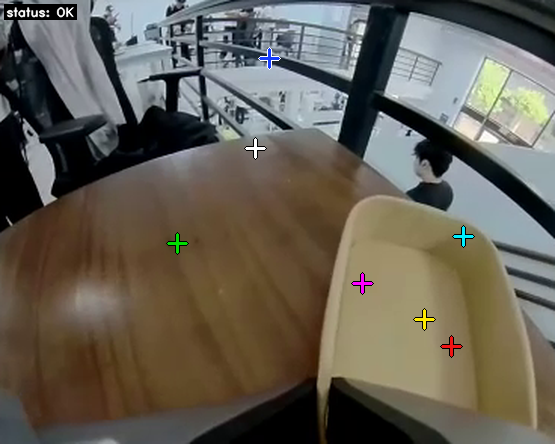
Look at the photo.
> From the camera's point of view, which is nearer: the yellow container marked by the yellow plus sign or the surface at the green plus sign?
The yellow container marked by the yellow plus sign, by the look of it.
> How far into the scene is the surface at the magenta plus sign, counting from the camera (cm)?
I'd say 14.1 cm.
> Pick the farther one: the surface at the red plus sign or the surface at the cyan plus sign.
Probably the surface at the cyan plus sign.
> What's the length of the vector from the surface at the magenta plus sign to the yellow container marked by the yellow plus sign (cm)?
Straight line: 5.1 cm.
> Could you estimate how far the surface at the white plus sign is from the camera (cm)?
I'd say 29.9 cm.
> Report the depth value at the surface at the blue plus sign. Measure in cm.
Close to 66.9 cm.
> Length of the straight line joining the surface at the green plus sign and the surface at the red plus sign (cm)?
Just about 22.1 cm.
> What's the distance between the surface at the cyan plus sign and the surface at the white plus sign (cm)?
Roughly 25.4 cm.
